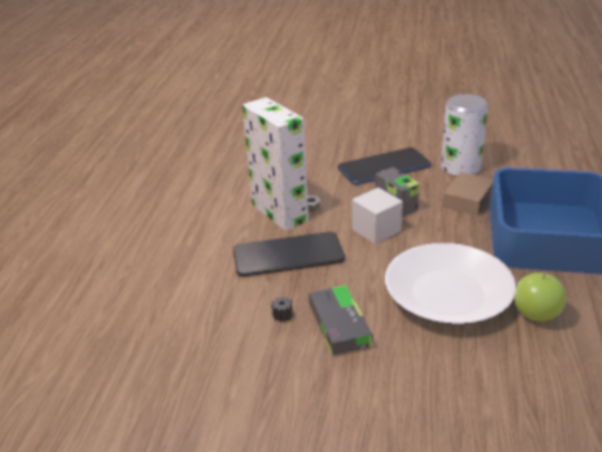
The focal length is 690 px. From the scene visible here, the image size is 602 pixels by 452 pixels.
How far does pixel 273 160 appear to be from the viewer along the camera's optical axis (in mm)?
984

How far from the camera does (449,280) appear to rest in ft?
2.981

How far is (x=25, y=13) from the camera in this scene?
6.716 ft

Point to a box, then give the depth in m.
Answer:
[468,194], 1.049 m

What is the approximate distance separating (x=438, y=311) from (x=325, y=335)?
150mm

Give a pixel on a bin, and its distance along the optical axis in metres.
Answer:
[559, 212], 1.036 metres

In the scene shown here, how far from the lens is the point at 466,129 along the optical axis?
3.584 ft

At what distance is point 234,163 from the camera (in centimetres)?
121.8

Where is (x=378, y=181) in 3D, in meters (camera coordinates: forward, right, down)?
(1.067, 0.120, -0.068)

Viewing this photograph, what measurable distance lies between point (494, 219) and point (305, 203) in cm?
27.5

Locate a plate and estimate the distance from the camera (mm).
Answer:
[451,282], 906 mm

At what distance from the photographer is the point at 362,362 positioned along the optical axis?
795 mm

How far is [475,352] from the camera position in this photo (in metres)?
0.801

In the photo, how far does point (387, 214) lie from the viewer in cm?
98.3

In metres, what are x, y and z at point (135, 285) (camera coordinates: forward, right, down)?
(0.937, -0.224, 0.081)

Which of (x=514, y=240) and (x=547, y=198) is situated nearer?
(x=514, y=240)

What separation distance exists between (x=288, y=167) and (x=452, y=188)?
0.269 m

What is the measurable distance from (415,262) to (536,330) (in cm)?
18.3
